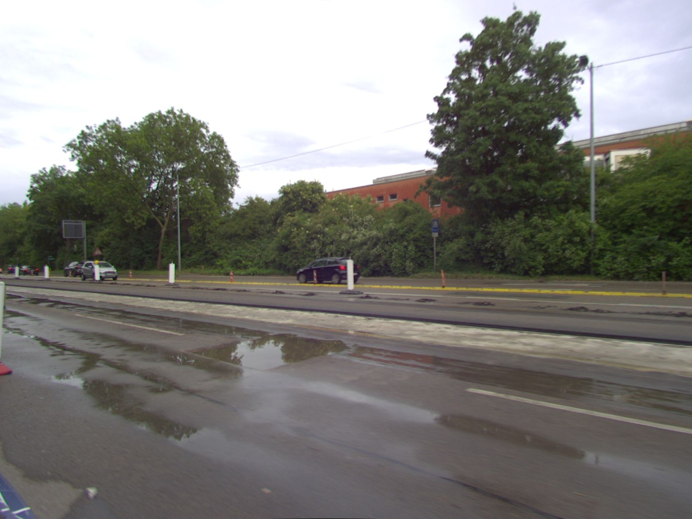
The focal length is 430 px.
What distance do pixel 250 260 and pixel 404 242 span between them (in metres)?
17.4

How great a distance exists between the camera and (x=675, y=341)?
22.7ft

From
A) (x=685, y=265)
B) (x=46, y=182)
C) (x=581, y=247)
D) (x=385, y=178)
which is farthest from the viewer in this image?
(x=46, y=182)

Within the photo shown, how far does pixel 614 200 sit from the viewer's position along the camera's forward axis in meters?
19.8

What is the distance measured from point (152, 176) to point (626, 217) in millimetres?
48287

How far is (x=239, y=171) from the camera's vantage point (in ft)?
174

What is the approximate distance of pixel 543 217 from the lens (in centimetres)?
2408

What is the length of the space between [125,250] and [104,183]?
12.7 metres

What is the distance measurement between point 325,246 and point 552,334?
25.4m

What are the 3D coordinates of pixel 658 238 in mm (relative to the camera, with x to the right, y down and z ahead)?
(12861, -867, 18378)

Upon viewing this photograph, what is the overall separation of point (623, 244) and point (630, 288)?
4798 mm

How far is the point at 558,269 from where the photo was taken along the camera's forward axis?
2137 cm

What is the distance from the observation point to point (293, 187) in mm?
37903

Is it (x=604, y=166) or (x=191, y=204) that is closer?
(x=604, y=166)

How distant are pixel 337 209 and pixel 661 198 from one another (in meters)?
21.4

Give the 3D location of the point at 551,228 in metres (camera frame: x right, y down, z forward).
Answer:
(10.01, -1.47, 21.57)

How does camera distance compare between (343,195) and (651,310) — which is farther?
(343,195)

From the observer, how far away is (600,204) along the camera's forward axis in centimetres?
2055

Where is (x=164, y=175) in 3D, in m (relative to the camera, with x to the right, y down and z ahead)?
(-22.88, -10.23, 53.25)

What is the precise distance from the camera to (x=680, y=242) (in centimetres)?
1817

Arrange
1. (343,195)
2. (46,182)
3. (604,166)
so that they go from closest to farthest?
(604,166) → (343,195) → (46,182)

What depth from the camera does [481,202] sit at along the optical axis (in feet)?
74.8
